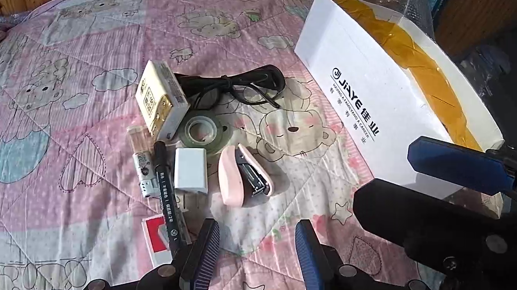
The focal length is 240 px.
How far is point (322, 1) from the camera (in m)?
0.263
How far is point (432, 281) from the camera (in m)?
0.220
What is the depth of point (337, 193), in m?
0.254
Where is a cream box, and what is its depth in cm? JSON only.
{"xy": [161, 102], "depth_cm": 20.9}
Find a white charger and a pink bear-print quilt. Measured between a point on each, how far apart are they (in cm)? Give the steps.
White charger: at (189, 172), depth ≈ 21.2 cm
Pink bear-print quilt: at (61, 141), depth ≈ 21.2 cm
Difference in the image plane ≈ 17.2 cm
Depth difference = 21.2 − 21.2 = 0.0 cm
Distance = √(difference in the image plane² + depth difference²) = √(17.2² + 0.0²) = 17.2 cm
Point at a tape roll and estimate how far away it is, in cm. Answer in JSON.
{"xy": [203, 130], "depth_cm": 25.5}
